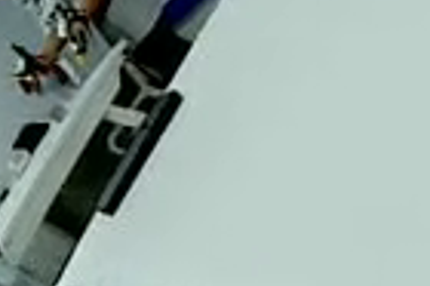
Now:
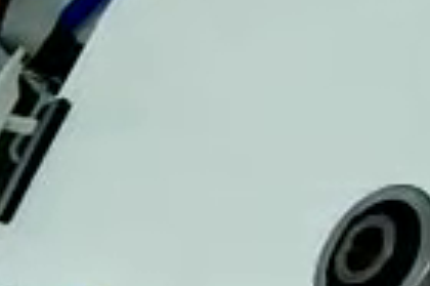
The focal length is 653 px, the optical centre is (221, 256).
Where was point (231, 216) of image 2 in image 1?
[371, 227]
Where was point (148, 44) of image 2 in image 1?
[268, 41]
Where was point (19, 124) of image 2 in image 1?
[120, 115]
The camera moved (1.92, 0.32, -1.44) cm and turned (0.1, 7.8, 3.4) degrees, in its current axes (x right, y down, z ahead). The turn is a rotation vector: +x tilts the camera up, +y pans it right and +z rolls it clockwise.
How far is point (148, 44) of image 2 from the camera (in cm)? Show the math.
In image 1: (268, 41)
Lens distortion: too large to triangulate
Depth ≈ 54.9 cm
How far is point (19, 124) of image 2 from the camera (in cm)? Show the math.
In image 1: (120, 115)
Lens distortion: too large to triangulate
Depth ≈ 206.1 cm
